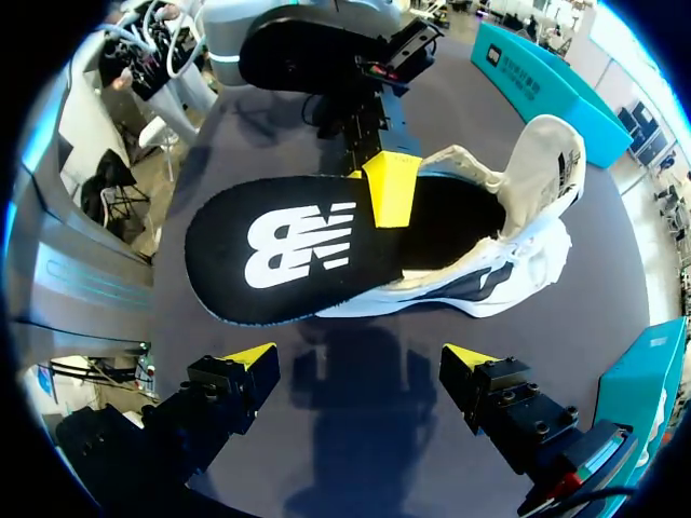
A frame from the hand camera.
What is the distance between the camera and pixel (x=242, y=142), in cm?
28.1

Which has more distance from the camera: pixel (x=193, y=132) or pixel (x=271, y=236)?
pixel (x=193, y=132)

From where this photo was taken, how far away is the black insole at (x=314, y=254), in cm?
9.4

Say the depth of pixel (x=437, y=120). Use cm.
28.1

For this image, determine the depth of pixel (x=231, y=294). Use cm.
7.2

From the camera, how far is pixel (x=248, y=285), in cm?
7.6

Say the depth of pixel (x=506, y=376). Use cm.
6.1

